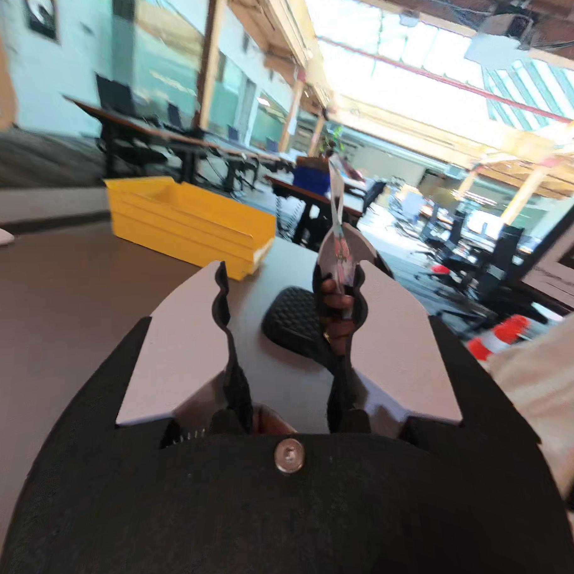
From the viewpoint of this photo, pixel column 212, row 209 is 25.4 inches away.
The actual distance between pixel column 418, row 62 and pixel column 75, row 279 is close to 248.5 inches.
Pixel column 418, row 62 has a depth from the camera of 174.0 inches.
Judging by eye, pixel column 280, row 343 is 15.0 inches from the camera.
Given pixel column 93, row 20 and pixel column 368, row 281, the farther one from the lens is pixel column 93, row 20.
